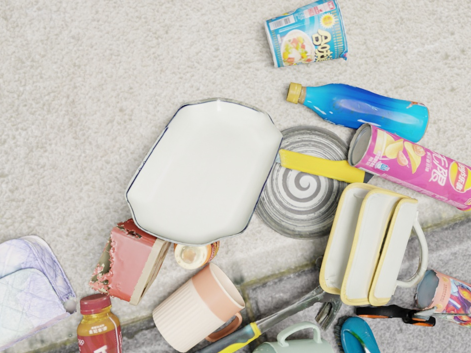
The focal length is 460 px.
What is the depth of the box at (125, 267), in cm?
60.9
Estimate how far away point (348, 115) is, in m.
0.675
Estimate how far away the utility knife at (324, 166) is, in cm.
70.2
